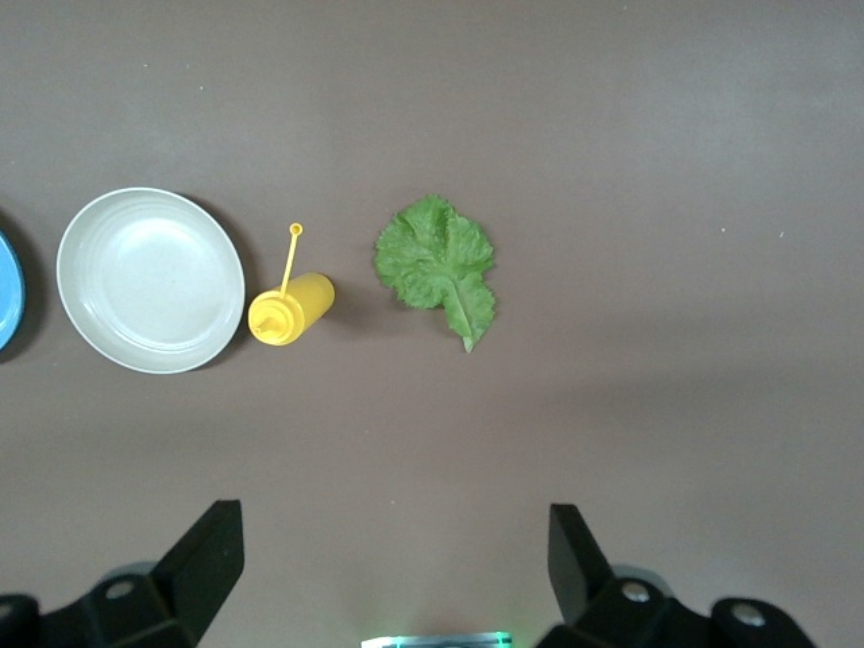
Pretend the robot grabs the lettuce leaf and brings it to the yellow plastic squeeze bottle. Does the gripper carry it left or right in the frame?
Left.

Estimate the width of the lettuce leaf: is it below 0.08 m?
Nope.

